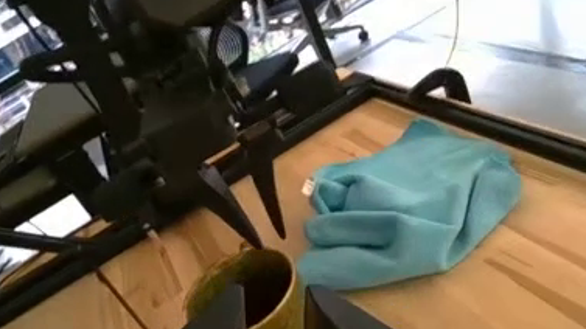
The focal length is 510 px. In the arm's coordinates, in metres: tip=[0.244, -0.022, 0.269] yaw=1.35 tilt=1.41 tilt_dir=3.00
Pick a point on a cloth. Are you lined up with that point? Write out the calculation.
Cloth: pixel (417, 211)
Spot straight below the gripper: below the picture
Offset right in the picture ≈ 0.076 m
Offset up in the picture ≈ 0.351 m
Picture right, in the arm's axes = (cos(yaw), sin(yaw)) = (cos(1.35), sin(1.35)) = (0.219, 0.976)
Picture up, in the arm's axes = (-sin(yaw), cos(yaw)) = (-0.976, 0.219)
Move = offset right × picture right + offset up × picture up = 0.076 × (0.219, 0.976) + 0.351 × (-0.976, 0.219) = (-0.326, 0.151) m
Target = tip + move = (0.244, -0.022) + (-0.326, 0.151) = (-0.082, 0.129) m
Distance to move = √((-0.326)² + 0.151²) = 0.359 m
Lined up (within 0.02 m)? 0.359 ≥ 0.02, so no
